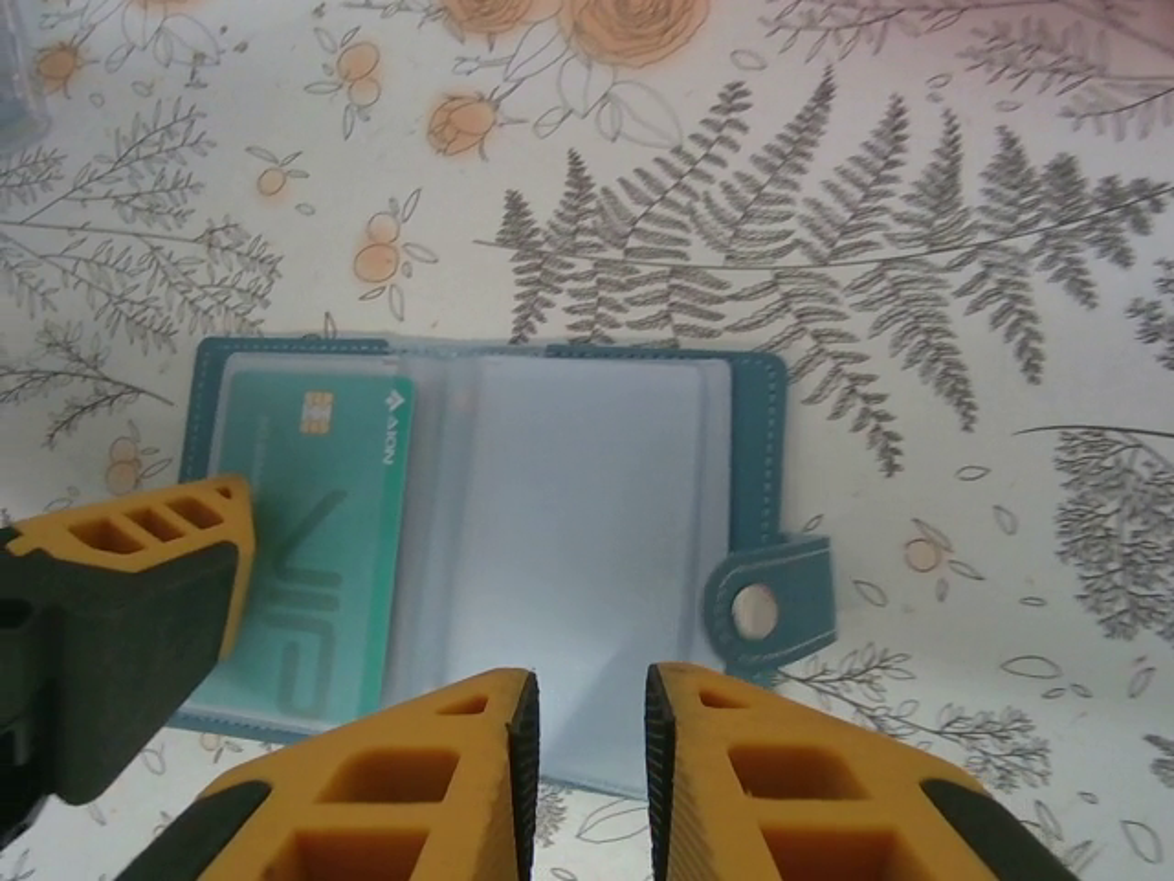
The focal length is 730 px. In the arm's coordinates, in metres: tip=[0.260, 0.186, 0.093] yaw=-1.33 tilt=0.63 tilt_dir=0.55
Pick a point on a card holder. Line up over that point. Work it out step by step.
Card holder: pixel (553, 553)
Where the gripper would land: (664, 629)
Gap right in the image ≈ -0.026 m
Gap up in the image ≈ 0.018 m
Image right, in the arm's axes = (cos(yaw), sin(yaw)) = (cos(-1.33), sin(-1.33)) = (0.238, -0.971)
Image up, in the arm's axes = (-sin(yaw), cos(yaw)) = (0.971, 0.238)
Move = gap right × image right + gap up × image up = -0.026 × (0.238, -0.971) + 0.018 × (0.971, 0.238) = (0.011, 0.030) m
New position = tip + move = (0.260, 0.186) + (0.011, 0.030) = (0.271, 0.216) m
Length of the move = √(0.011² + 0.030²) = 0.032 m
Lined up before the move (within 0.02 m)? 0.032 ≥ 0.02, so no
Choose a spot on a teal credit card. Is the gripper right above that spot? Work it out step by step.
Teal credit card: pixel (303, 553)
Where the gripper would land: (664, 629)
Gap right in the image ≈ -0.089 m
Gap up in the image ≈ 0.018 m
Image right, in the arm's axes = (cos(yaw), sin(yaw)) = (cos(-1.33), sin(-1.33)) = (0.238, -0.971)
Image up, in the arm's axes = (-sin(yaw), cos(yaw)) = (0.971, 0.238)
Move = gap right × image right + gap up × image up = -0.089 × (0.238, -0.971) + 0.018 × (0.971, 0.238) = (-0.004, 0.091) m
New position = tip + move = (0.260, 0.186) + (-0.004, 0.091) = (0.256, 0.277) m
Length of the move = √((-0.004)² + 0.091²) = 0.091 m
Lined up (within 0.02 m)? 0.091 ≥ 0.02, so no
